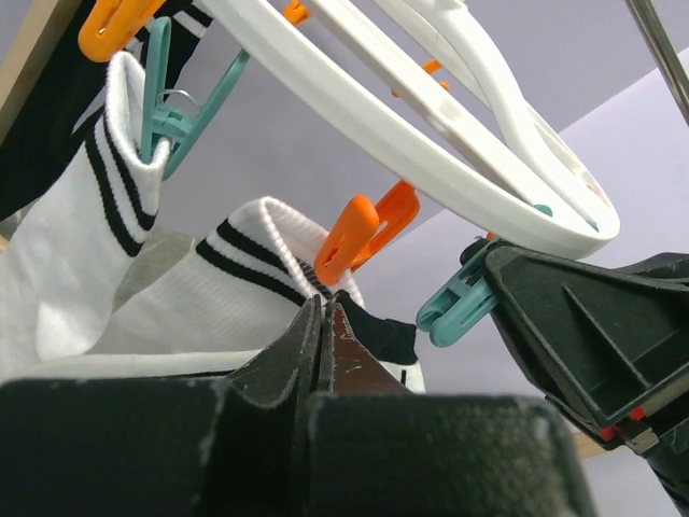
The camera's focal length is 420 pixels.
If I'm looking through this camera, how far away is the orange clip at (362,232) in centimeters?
Approximately 15.9 cm.
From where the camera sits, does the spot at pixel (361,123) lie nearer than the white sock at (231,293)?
Yes.
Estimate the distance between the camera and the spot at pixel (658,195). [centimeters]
60.0 cm from the camera.
